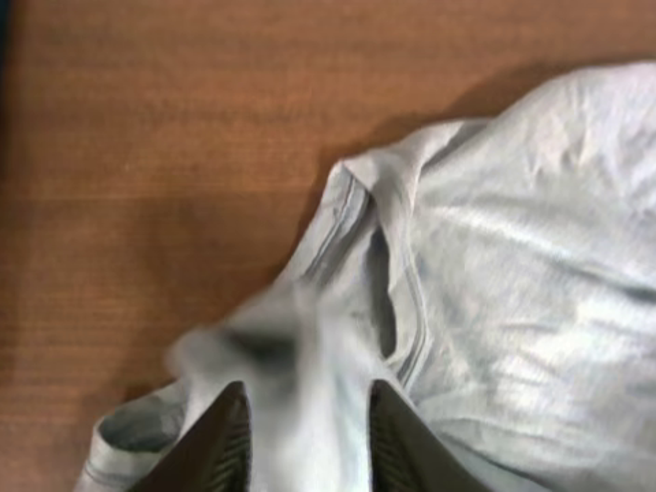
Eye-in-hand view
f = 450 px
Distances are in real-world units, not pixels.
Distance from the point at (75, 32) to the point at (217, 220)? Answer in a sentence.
The point at (75, 32) lies at a distance from the point at (217, 220) of about 121 mm.
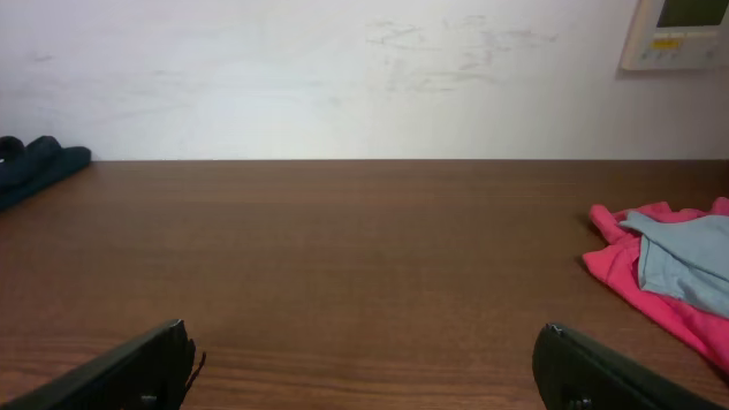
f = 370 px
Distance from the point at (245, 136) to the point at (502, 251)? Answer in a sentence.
The point at (245, 136) lies at a distance from the point at (502, 251) of about 439 mm.
